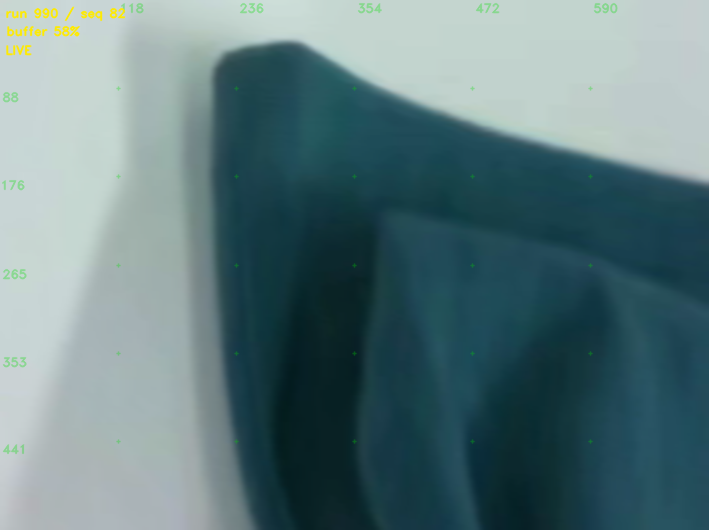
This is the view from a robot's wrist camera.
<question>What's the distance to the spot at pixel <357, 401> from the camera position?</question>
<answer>23.5 centimetres</answer>
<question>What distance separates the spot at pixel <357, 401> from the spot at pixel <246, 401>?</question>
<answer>1.7 centimetres</answer>
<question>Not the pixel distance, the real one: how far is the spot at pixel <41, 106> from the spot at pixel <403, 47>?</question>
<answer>6.7 centimetres</answer>
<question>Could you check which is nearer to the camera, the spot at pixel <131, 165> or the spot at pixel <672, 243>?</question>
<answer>the spot at pixel <131, 165></answer>
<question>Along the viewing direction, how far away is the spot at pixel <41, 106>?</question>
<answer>22.9 centimetres</answer>
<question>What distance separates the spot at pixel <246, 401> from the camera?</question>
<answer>22.7 centimetres</answer>
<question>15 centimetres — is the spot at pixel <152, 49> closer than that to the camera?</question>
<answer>no</answer>
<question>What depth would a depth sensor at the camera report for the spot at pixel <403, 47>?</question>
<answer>26.9 centimetres</answer>
